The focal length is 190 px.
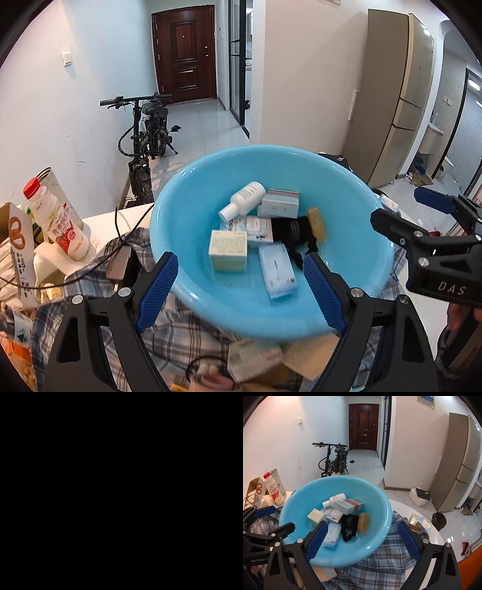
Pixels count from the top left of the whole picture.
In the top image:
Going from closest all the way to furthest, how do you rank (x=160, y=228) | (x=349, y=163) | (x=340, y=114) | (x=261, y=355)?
(x=261, y=355) < (x=160, y=228) < (x=340, y=114) < (x=349, y=163)

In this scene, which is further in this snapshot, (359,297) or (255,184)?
(255,184)

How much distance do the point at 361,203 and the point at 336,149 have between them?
178.9cm

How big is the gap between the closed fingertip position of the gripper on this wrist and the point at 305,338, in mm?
85

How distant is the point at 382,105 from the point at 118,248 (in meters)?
1.795

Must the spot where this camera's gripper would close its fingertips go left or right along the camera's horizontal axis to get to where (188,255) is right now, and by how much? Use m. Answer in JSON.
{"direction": "left", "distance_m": 0.066}

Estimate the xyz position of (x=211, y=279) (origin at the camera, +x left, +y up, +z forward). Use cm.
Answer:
(4.2, -11.0, 25.1)

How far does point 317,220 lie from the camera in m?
0.285

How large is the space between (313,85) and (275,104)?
1.197 feet

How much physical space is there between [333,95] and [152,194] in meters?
1.666

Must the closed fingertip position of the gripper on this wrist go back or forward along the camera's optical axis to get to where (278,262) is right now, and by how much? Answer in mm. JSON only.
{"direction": "forward", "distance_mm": 124}

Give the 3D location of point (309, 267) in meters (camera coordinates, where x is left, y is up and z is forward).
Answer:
(-0.040, -0.037, 0.098)

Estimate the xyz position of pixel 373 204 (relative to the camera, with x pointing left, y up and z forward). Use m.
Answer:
(-0.184, -0.001, 0.211)

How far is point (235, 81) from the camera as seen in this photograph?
84.29 inches

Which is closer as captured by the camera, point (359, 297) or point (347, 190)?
point (359, 297)

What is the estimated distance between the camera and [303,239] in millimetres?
281

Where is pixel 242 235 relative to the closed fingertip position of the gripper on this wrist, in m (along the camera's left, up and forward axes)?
(-0.002, -0.009, 0.124)

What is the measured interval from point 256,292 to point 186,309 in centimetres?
10.3

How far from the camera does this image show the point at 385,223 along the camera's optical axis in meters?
0.106

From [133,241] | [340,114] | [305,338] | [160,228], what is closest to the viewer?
[305,338]

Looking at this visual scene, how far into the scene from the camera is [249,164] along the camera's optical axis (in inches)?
12.63

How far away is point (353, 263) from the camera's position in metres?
0.205

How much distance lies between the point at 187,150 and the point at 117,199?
984 millimetres

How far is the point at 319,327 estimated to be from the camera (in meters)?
0.105

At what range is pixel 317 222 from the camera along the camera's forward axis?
28.4cm

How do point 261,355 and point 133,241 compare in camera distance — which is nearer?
point 261,355

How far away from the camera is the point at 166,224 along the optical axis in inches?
7.58
